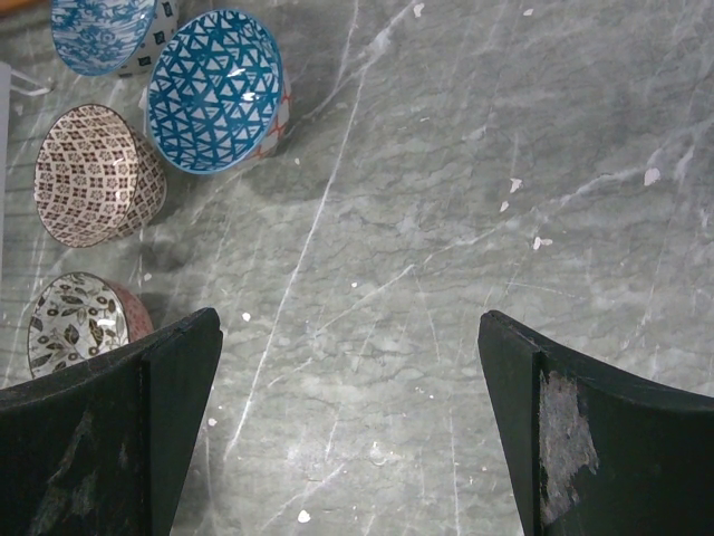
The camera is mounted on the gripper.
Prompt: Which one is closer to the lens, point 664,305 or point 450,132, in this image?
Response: point 664,305

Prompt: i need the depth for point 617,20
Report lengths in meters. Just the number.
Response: 0.269

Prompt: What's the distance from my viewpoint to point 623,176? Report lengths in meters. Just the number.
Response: 0.264

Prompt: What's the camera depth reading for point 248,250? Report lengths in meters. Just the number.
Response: 0.356

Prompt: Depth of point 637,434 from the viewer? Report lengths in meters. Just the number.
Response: 0.067

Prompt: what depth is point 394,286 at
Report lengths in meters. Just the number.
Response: 0.312

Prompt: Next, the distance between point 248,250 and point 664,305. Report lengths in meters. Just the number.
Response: 0.291

